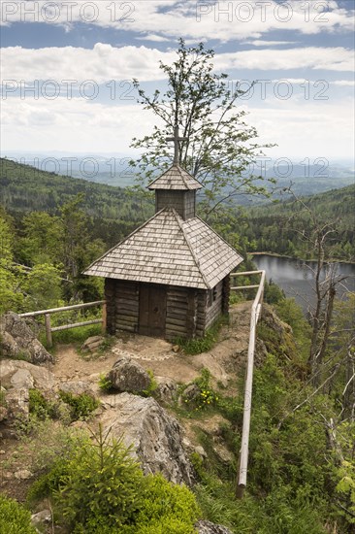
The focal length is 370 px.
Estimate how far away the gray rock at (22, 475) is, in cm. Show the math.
Edges: (14, 476), (32, 473)
Real span ≈ 28.5 cm
Span in the image = sqrt((32 - 14)^2 + (476 - 473)^2) = 18 px
Distance from the camera = focal length * real span / span in the image = 370 * 28.5 / 18 = 585.8 cm
